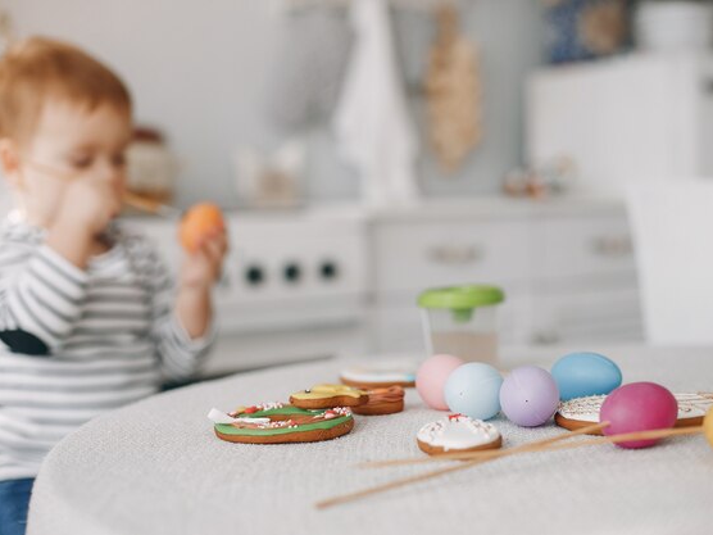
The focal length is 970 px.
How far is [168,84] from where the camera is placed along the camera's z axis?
7.90 feet

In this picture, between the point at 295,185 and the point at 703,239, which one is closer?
the point at 703,239

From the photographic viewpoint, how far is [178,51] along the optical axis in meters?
2.42

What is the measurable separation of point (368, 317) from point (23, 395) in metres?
1.07

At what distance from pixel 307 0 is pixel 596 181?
3.16 feet

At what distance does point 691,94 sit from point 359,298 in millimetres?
1116

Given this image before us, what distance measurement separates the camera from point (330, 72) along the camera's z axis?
2559 mm

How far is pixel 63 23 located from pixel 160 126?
0.33 meters

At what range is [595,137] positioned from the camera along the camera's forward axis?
278 cm

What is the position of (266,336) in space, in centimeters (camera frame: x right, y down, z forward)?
(-19, 14, 203)

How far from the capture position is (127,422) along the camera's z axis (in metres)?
0.73

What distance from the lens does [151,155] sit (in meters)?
2.13

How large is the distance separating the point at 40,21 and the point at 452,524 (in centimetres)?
205

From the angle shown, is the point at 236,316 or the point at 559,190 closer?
the point at 236,316

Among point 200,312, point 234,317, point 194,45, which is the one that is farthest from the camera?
point 194,45

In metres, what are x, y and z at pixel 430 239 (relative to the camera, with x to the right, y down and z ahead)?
(0.17, -0.06, 2.23)

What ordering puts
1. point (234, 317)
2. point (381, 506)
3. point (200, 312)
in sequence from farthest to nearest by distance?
point (234, 317)
point (200, 312)
point (381, 506)

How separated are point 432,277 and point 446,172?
0.66 m

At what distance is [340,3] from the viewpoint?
2592 millimetres

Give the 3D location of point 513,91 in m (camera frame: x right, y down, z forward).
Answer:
(0.48, -0.54, 2.98)

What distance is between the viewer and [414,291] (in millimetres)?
2221

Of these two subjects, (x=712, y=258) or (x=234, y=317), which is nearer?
(x=712, y=258)

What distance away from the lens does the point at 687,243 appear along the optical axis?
1341 millimetres
